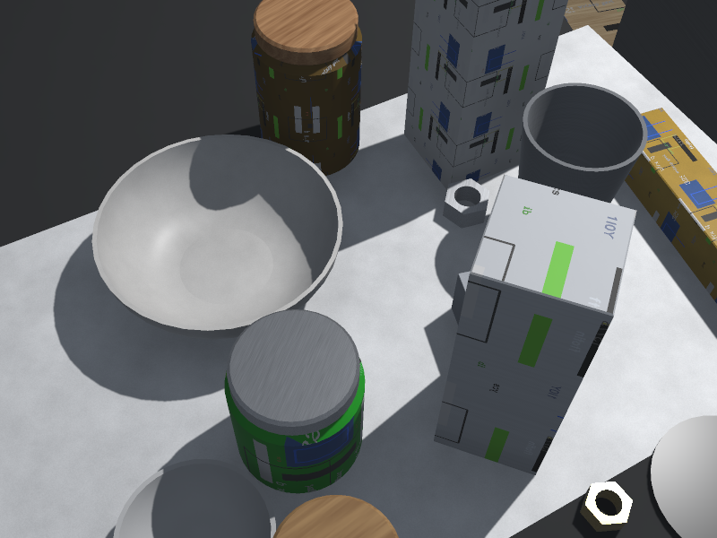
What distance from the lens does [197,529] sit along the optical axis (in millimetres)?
507

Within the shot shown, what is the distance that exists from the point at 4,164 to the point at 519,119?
410 millimetres

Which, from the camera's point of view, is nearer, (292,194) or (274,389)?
(274,389)

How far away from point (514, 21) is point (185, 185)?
268mm

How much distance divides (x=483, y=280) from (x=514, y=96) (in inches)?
10.35

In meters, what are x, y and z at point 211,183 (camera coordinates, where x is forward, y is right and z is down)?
(0.645, -0.113, -0.065)

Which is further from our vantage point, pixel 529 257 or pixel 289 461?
pixel 289 461

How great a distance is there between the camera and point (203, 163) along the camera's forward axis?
0.64 m

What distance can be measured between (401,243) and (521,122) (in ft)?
0.43

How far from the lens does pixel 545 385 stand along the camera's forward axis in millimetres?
446

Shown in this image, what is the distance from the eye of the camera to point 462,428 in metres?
0.52

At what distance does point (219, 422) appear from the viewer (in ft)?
1.81

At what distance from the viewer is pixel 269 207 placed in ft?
2.11

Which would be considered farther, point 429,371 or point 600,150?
point 600,150

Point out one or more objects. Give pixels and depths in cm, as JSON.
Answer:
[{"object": "nut", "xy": [466, 194], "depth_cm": 65.9}, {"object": "bowl", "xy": [217, 234], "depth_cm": 63.7}]

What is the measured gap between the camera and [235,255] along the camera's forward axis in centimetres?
62.5

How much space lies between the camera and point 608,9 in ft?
6.75

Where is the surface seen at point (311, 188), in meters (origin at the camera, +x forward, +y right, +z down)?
(0.623, -0.035, -0.059)
